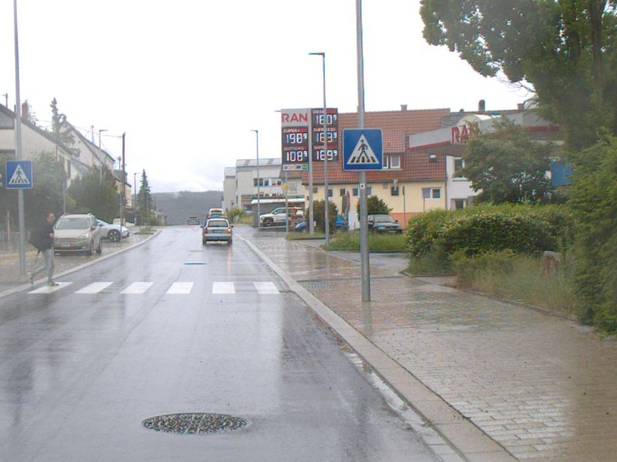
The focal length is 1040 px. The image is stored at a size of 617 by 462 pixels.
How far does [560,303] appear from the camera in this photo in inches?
635

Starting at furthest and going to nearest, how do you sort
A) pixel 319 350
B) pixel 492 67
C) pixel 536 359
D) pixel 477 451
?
pixel 492 67 > pixel 319 350 > pixel 536 359 > pixel 477 451

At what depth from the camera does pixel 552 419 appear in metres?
7.93

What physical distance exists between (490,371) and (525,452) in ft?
11.0

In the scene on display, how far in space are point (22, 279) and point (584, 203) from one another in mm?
14640

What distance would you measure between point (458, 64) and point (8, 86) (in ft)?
47.7

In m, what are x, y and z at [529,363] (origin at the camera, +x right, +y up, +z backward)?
(2.23, -1.28, -10.69)

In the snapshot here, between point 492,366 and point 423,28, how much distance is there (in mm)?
9856

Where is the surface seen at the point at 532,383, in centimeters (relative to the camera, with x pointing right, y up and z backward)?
(203, -132, -961)

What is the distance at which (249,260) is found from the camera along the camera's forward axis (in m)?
19.6

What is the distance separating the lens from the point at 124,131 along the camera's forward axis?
29.4m

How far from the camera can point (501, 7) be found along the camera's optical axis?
21581 millimetres

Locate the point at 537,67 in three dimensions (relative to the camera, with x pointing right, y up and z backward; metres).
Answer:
(4.55, 3.11, -21.07)

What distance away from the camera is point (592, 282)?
557 inches

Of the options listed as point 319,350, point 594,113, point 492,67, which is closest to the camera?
point 319,350

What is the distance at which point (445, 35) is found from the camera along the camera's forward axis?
2208 centimetres

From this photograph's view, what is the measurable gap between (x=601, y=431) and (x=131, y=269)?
23417 mm

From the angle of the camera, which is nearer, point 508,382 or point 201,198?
point 508,382

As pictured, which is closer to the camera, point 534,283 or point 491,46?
point 534,283

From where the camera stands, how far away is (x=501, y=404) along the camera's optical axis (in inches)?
340

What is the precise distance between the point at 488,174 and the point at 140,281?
2354 cm

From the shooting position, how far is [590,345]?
38.9 ft
